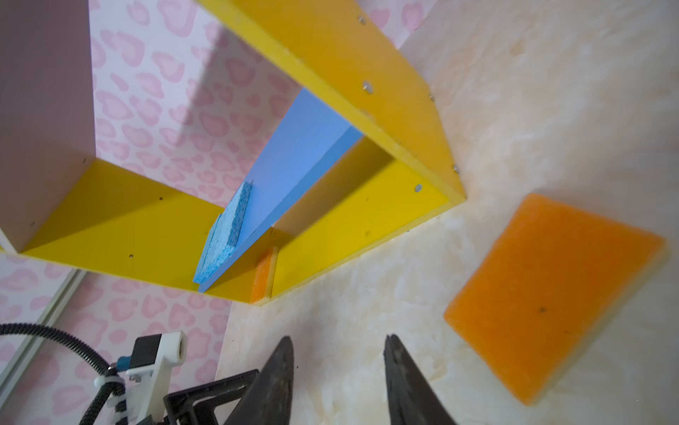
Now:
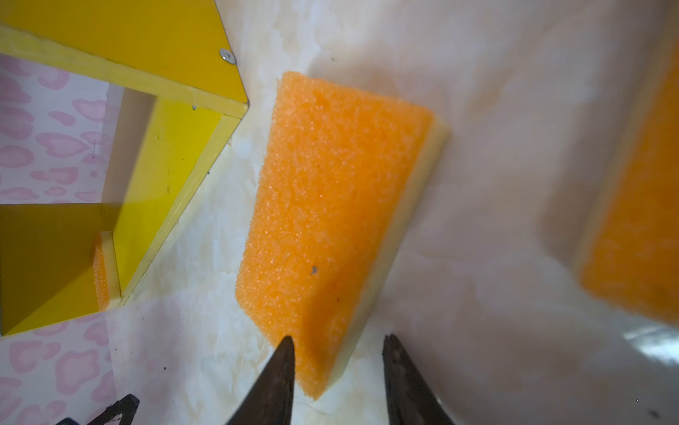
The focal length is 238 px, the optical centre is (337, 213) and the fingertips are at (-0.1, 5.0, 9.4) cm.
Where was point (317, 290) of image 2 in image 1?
[543, 323]
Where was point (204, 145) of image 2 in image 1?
[421, 214]
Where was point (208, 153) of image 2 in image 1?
[420, 219]
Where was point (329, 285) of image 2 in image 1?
[557, 321]
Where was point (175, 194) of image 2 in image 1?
[375, 238]
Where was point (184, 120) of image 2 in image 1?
[404, 195]
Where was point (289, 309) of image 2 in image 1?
[509, 332]
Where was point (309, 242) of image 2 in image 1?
[539, 292]
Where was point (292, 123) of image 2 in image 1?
[535, 221]
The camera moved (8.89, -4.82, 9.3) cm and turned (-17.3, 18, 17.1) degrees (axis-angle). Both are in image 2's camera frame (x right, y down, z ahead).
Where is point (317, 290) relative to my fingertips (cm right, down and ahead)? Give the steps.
Same point in image 1: (543, 323)
Lens distortion: small
Without the rotation = (543, 323) rotated by (17.3, -18, -17.1) degrees = (440, 193)
Shift in x = 440 - 317 = 123 px
Pixels from centre = 440 - 337 = 103 px
Depth = (focal length * move right - pixels from centre * move ahead) / shift = (238 * 8.89 - 103 * 9.3) / 123 = (2115.82 - 957.9) / 123 = 1157.92 / 123 = 9.4 cm
Right of the camera: about -0.8 cm
Down from the camera: about 2.9 cm
From the fingertips = (right, down, depth) - fingertips = (-0.8, 2.9, 9.4) - (-0.1, 5.0, 9.4) = (-0.7, -2.1, 0.0) cm
Is that point where the fingertips would close? no
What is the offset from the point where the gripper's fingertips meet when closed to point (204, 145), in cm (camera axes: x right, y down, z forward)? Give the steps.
Same point in image 1: (421, 214)
Lens distortion: small
Without the rotation = (421, 214) rotated by (17.3, -18, -17.1) degrees = (332, 128)
Shift in x = 332 - 204 = 128 px
Pixels from centre = 332 - 337 = -5 px
Depth = (focal length * move right - pixels from centre * move ahead) / shift = (238 * 8.89 - (-5) * 9.3) / 128 = (2115.82 - (-46.5)) / 128 = 2162.32 / 128 = 16.9 cm
Right of the camera: about -9.4 cm
Down from the camera: about -4.5 cm
From the fingertips = (right, down, depth) - fingertips = (-9.4, -4.5, 16.9) - (-0.1, 5.0, 9.4) = (-9.3, -9.5, 7.5) cm
Is that point where the fingertips would close? no
